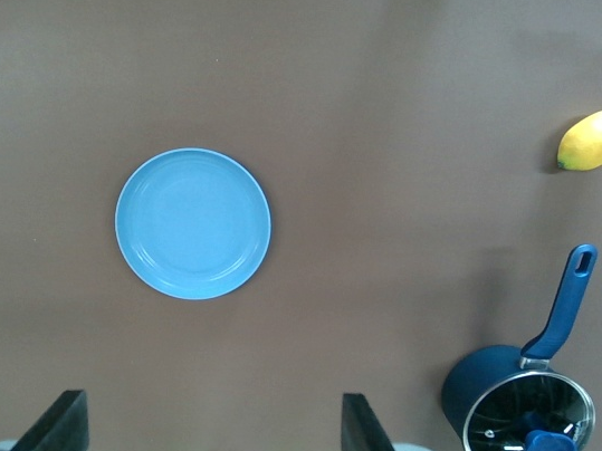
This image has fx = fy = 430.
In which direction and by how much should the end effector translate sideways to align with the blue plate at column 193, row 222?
6 centimeters left
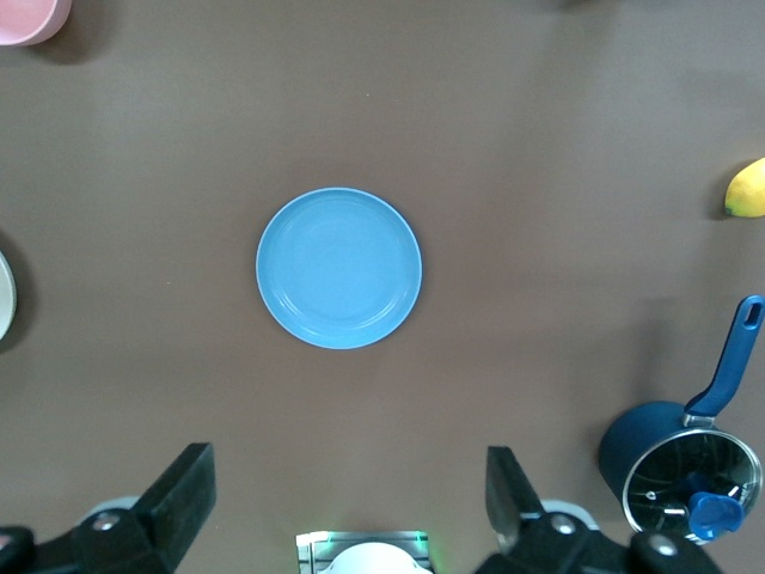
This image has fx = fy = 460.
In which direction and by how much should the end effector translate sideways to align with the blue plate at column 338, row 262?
4 centimeters left
